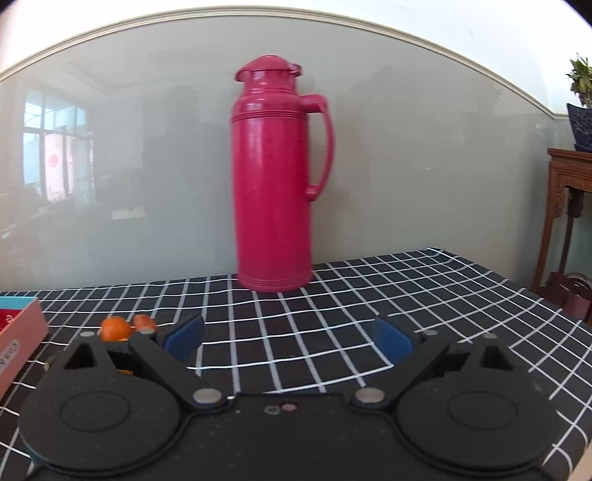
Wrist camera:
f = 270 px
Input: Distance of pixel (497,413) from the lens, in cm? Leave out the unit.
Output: 4.0
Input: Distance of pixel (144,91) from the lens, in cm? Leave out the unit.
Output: 41.2
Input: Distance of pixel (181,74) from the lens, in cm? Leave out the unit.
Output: 42.1
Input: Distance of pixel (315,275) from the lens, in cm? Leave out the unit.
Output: 50.6
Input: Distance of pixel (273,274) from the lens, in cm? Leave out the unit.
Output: 44.0
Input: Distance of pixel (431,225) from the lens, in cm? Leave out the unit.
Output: 63.2
